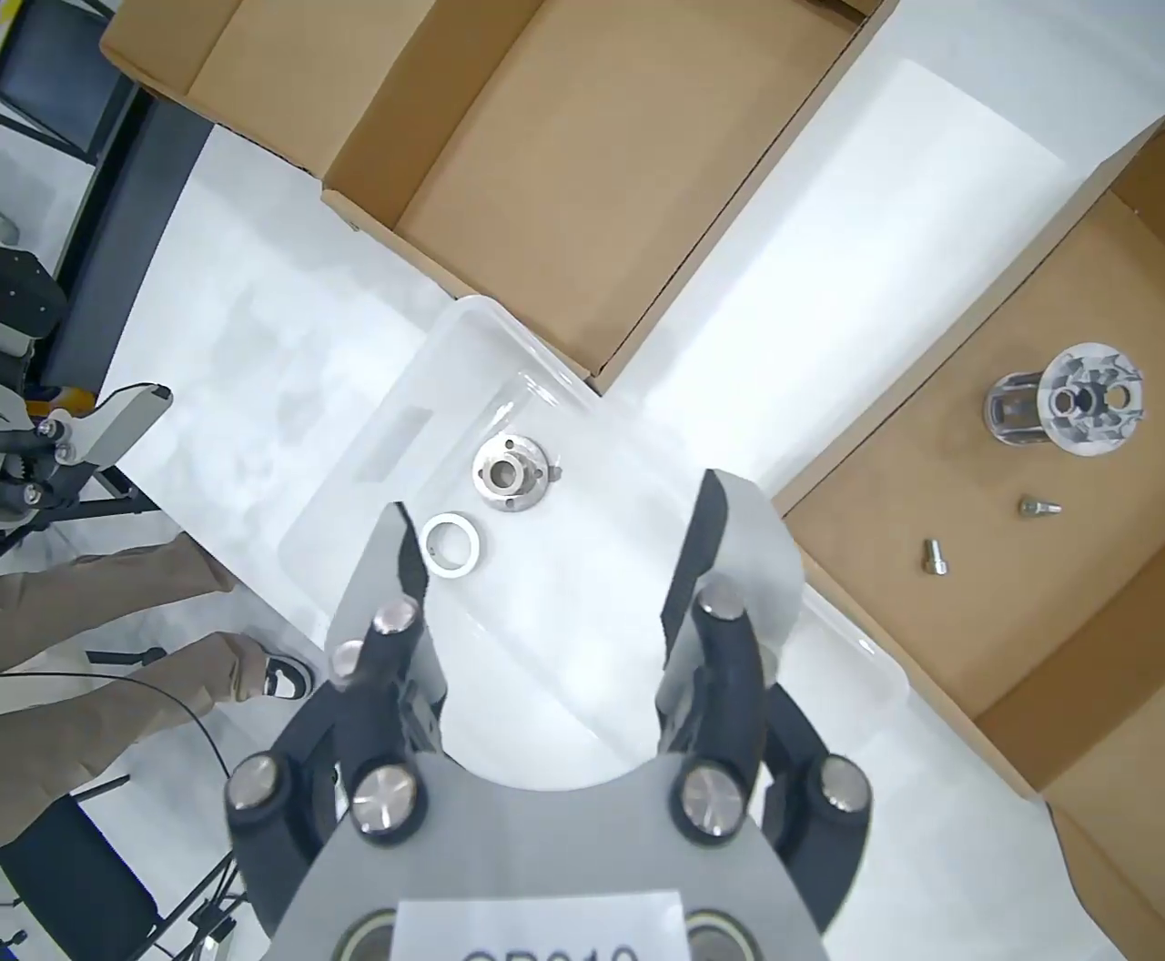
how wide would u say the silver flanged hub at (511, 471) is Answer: Roughly 5.4 cm.
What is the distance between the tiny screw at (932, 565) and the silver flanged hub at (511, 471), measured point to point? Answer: Roughly 28.4 cm in a straight line.
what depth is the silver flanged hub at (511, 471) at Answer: 31.6 cm.
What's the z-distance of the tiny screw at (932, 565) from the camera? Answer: It's about 27.1 cm away.
